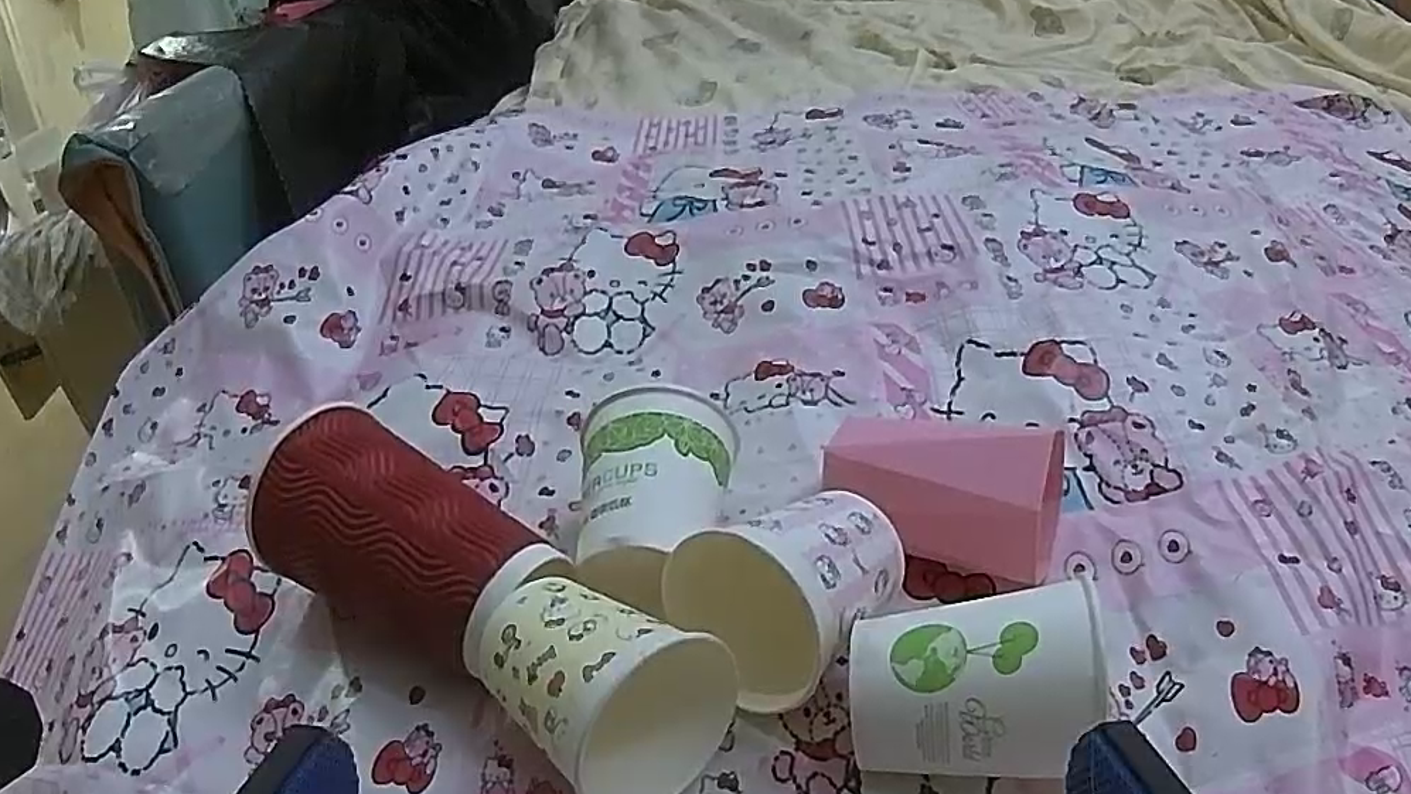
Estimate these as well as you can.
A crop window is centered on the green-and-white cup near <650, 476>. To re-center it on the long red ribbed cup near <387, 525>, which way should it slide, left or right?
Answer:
Left.
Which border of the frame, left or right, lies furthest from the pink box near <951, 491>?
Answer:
Left.
